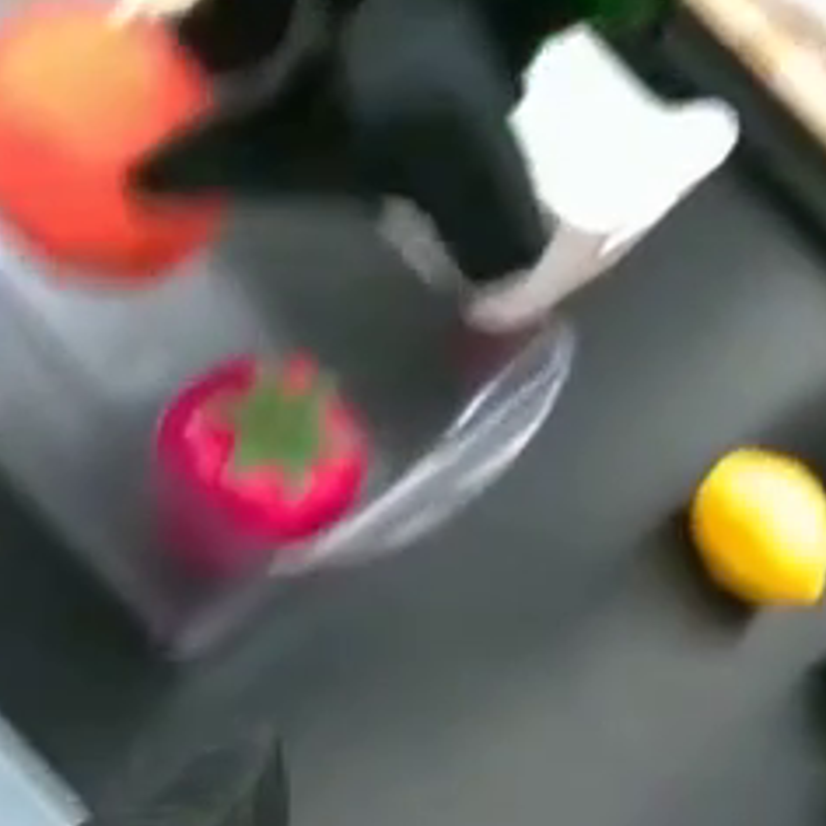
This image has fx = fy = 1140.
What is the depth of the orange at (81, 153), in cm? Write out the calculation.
Actual span: about 6.9 cm
Opposite edges: (8, 227), (184, 51)
Apparent span = sqrt((184 - 8)^2 + (227 - 51)^2) = 249 px
Distance from the camera = focal length * actual span / apparent span = 1140 * 6.9 / 249 = 31.6 cm
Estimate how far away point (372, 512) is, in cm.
31.1
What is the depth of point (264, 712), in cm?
38.1
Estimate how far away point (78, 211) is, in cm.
30.1
